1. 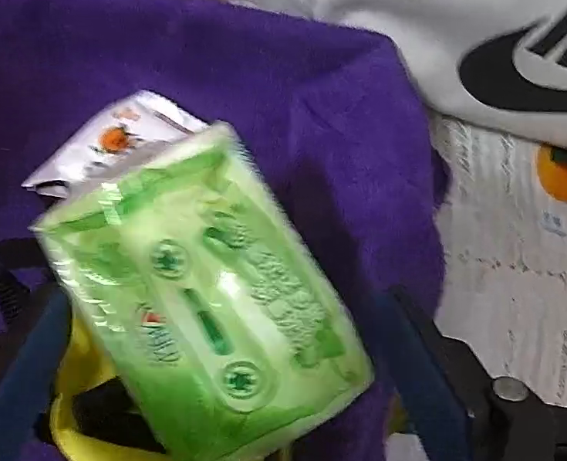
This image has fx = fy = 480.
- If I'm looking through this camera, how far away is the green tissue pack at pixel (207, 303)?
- About 4in.
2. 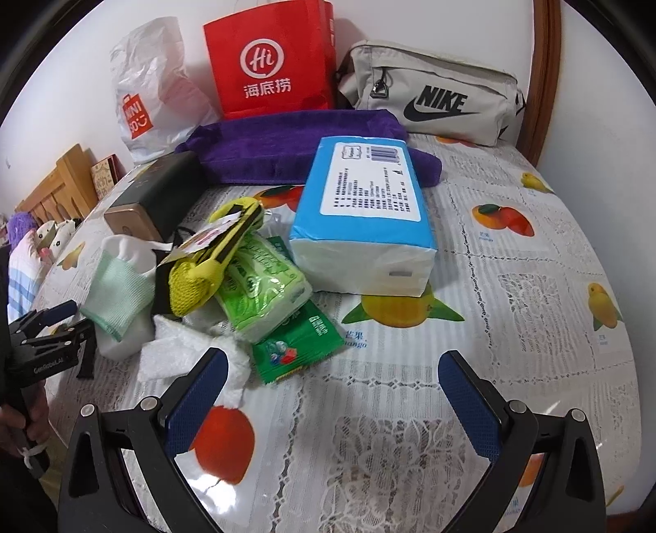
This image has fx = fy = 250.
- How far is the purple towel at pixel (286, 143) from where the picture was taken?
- It's roughly 14in from the lens.
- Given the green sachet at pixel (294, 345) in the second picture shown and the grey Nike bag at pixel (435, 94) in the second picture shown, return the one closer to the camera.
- Closer: the green sachet
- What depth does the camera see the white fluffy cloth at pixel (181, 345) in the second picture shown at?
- 6in or so.
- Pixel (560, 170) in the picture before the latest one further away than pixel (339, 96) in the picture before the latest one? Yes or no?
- yes
